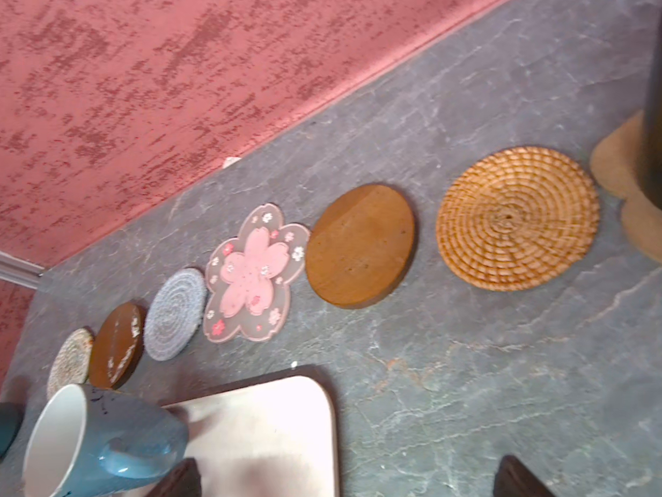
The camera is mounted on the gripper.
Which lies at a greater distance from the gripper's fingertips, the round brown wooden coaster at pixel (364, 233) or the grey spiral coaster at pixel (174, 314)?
The grey spiral coaster
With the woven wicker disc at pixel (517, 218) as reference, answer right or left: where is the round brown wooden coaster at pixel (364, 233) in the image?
Left
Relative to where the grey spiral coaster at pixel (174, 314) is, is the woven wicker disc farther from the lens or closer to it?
Closer
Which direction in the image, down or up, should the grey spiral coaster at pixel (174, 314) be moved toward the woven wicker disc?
Up
